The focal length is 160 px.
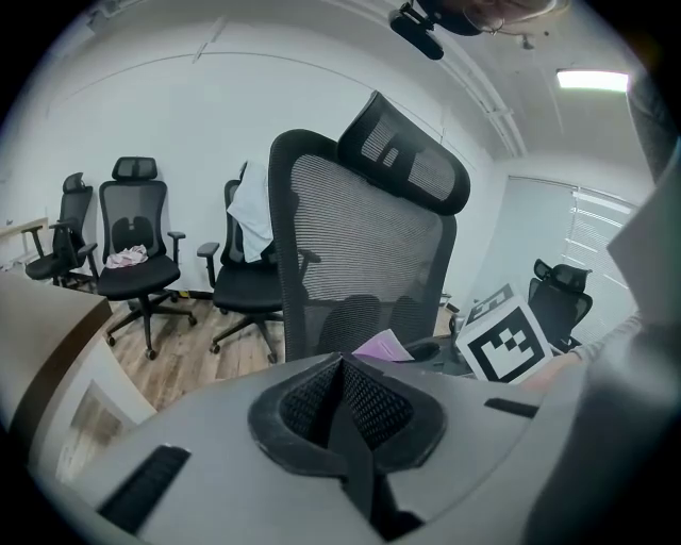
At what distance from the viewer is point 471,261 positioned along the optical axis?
78.96 inches

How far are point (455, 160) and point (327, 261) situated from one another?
0.406 meters

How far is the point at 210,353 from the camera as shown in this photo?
2.482 ft

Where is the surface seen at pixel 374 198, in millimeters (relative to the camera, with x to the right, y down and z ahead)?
(65, -152, 293)

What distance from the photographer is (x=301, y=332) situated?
9.63 inches

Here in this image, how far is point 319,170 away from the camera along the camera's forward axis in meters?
0.236

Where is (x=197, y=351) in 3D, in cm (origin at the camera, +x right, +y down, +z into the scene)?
(-86.1, 45.4, 72.8)

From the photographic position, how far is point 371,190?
289 millimetres

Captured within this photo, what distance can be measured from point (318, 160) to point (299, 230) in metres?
0.127

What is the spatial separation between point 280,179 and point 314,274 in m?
0.150

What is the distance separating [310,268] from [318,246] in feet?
0.123

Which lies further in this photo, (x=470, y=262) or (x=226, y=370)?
(x=470, y=262)

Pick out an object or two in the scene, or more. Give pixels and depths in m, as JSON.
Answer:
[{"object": "cloth", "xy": [381, 345], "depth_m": 0.194}]

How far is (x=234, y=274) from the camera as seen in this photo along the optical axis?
864mm

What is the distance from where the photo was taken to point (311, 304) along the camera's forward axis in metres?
0.252

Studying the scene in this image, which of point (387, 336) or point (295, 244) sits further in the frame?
point (295, 244)

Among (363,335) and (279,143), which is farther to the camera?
(363,335)

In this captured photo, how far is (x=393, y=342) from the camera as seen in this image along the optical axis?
0.193 metres
